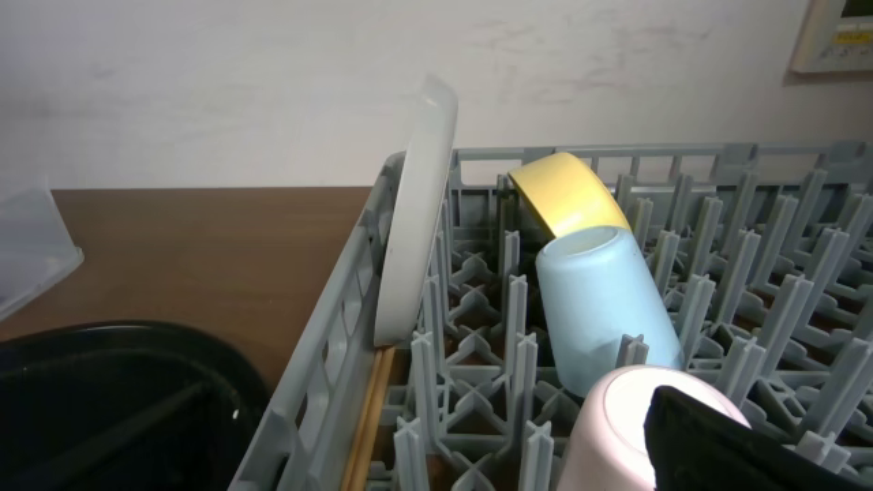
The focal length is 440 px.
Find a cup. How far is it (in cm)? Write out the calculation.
Pixel: (602, 299)
Opposite edges: (548, 323), (656, 291)
Span in the image = sqrt((656 - 548)^2 + (323 - 291)^2) = 113 px
True span ≈ 6.5 cm
Depth = focal length * true span / span in the image = 440 * 6.5 / 113 = 25.3 cm
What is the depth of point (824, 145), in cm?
41.7
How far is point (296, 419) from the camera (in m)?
0.205
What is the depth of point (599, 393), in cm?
17.7
